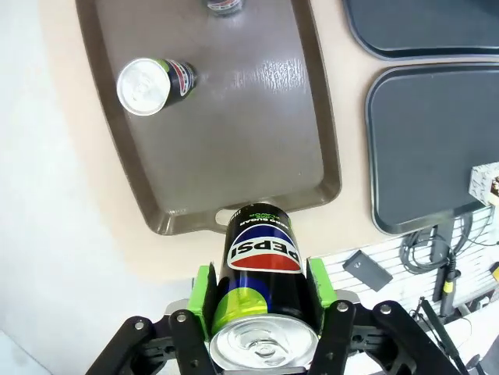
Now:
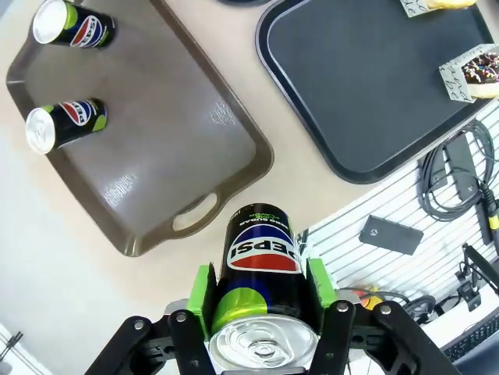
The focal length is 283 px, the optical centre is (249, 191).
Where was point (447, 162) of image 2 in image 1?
[433, 228]
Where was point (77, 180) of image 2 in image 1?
[126, 138]
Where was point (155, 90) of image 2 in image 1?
[258, 87]
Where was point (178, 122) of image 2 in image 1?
[266, 127]
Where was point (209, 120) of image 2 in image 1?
[295, 138]
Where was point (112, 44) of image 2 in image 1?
[231, 19]
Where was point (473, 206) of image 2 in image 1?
[437, 268]
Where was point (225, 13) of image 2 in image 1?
[352, 51]
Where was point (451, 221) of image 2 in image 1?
[416, 274]
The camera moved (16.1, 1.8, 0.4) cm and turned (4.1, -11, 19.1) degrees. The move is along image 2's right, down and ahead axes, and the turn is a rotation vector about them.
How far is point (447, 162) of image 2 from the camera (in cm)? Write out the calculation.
In image 1: (433, 228)
Lens distortion: too large to triangulate
Depth ≈ 50.0 cm
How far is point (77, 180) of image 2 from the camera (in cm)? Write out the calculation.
In image 1: (126, 138)
Lens distortion: too large to triangulate
Depth ≈ 39.0 cm
